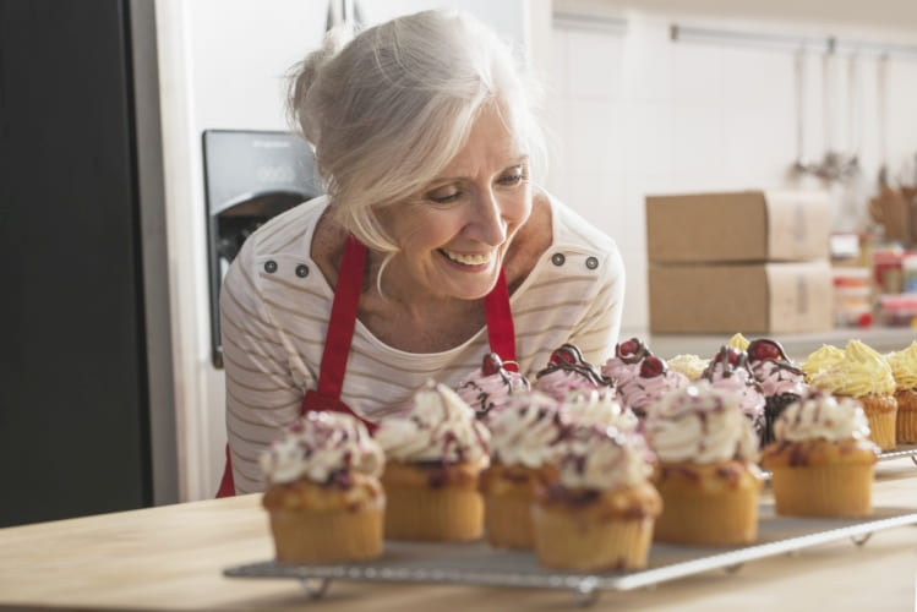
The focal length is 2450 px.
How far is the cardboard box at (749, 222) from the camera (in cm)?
375.6
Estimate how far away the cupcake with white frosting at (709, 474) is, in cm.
158.5
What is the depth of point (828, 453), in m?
1.680
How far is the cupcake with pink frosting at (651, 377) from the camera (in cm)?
187.7
